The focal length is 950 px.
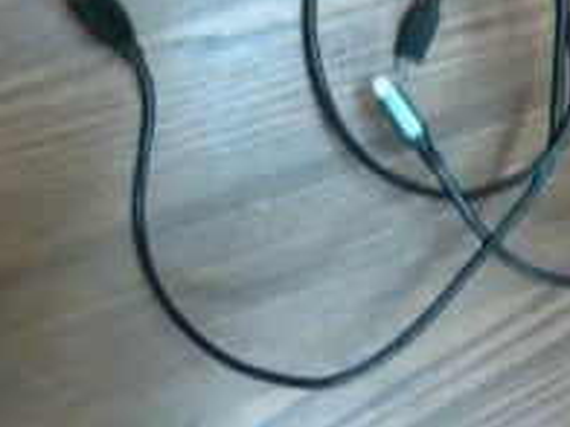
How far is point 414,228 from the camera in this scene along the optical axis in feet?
1.38

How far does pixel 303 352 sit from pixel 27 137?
15.0cm

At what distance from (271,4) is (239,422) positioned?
0.18m

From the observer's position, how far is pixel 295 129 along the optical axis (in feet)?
1.34

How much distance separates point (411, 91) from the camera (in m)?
0.41

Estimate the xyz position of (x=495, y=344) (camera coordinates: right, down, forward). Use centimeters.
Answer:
(9.7, 6.0, 43.4)

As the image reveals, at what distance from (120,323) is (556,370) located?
0.20 m

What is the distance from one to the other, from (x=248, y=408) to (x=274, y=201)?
0.09 meters

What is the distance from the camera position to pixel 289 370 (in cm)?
42.1

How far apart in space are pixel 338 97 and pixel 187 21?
72 millimetres

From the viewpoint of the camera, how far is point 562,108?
0.42 m

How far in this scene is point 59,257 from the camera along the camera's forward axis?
1.313ft

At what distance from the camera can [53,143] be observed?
15.52 inches

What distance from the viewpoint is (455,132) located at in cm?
41.9

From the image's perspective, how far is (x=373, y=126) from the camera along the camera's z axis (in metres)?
0.41

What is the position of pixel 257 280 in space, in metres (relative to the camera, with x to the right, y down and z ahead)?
(-0.012, 0.029, 0.414)

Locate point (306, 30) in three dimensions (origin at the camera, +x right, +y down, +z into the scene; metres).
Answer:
(0.009, -0.078, 0.403)

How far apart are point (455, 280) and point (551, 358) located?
61mm
